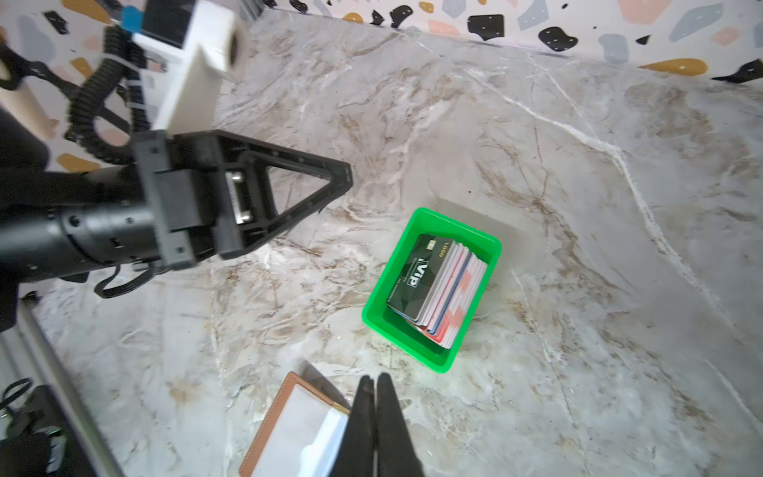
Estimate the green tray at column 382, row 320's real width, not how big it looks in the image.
9.5 cm
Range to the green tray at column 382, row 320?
28.3 cm
